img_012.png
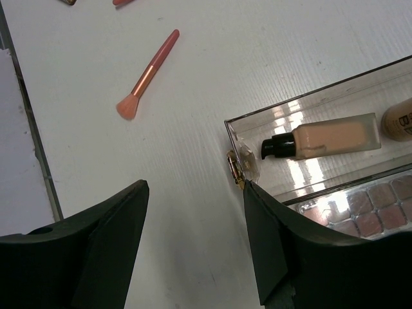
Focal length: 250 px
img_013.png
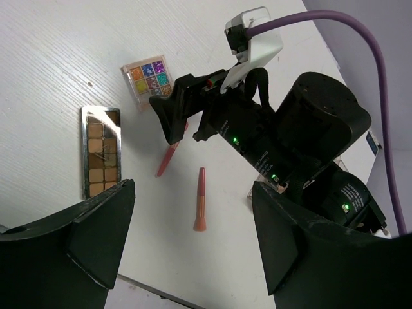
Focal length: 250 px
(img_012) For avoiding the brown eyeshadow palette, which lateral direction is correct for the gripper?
Left.
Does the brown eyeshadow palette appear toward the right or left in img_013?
Left.
